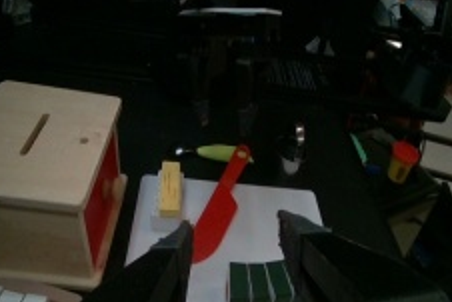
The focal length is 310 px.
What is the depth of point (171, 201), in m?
0.42
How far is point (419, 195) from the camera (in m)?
0.92
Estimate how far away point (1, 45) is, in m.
0.67
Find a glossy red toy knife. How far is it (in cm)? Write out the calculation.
Location: (221, 211)
Edges: (210, 199), (235, 212)
Apparent size = sqrt((235 - 210)^2 + (212 - 199)^2) = 28 px
Physical size: about 3.9 cm
Depth = focal length * physical size / apparent size = 310 * 3.9 / 28 = 43.2 cm
